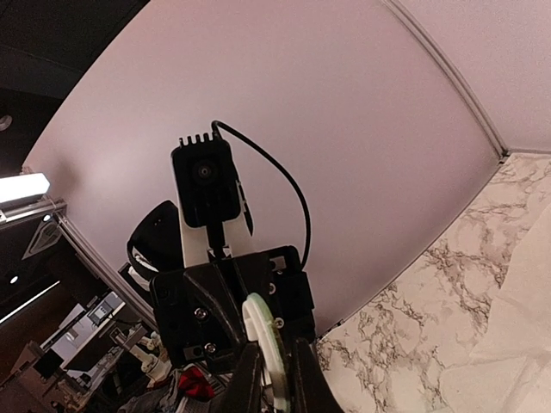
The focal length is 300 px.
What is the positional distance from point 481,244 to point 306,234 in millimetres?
396

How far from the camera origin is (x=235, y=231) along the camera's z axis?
0.194 meters

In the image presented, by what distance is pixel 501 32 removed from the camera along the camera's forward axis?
0.387m

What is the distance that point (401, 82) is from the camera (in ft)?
2.100

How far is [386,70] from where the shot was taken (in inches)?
25.07

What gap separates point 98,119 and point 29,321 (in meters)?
4.049

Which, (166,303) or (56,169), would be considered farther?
(56,169)

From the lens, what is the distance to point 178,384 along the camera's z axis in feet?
2.243

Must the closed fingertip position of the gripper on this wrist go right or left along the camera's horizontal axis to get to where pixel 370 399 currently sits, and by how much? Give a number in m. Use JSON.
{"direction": "right", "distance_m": 0.170}

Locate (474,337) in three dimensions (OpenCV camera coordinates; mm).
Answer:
(312, 202, 343)

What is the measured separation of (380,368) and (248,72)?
0.675 metres

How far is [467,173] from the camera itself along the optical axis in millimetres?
671

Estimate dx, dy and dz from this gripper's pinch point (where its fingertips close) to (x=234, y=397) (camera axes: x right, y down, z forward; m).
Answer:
(-0.009, -0.004, -0.031)

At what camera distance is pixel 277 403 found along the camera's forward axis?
7.8cm

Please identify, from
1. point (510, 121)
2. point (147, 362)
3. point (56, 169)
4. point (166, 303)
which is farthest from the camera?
point (147, 362)

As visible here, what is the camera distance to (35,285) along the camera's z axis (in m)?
3.582

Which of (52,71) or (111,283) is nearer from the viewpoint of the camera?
(111,283)

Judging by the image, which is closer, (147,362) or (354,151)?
(354,151)

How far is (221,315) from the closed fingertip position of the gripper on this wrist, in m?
0.038

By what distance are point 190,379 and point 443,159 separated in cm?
88.8

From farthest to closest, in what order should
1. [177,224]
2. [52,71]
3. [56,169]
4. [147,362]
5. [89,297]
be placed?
[52,71]
[147,362]
[89,297]
[56,169]
[177,224]

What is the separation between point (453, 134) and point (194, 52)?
2.244ft

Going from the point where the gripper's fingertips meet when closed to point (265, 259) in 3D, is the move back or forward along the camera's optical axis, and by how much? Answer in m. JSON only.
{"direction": "forward", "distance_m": 0.078}

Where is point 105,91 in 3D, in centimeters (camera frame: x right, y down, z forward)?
(-42.0, -29.0, 64.9)

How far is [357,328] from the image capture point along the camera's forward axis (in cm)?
59.8

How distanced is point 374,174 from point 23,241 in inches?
181.86

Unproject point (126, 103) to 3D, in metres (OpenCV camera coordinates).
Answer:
(-0.355, -0.251, 0.654)
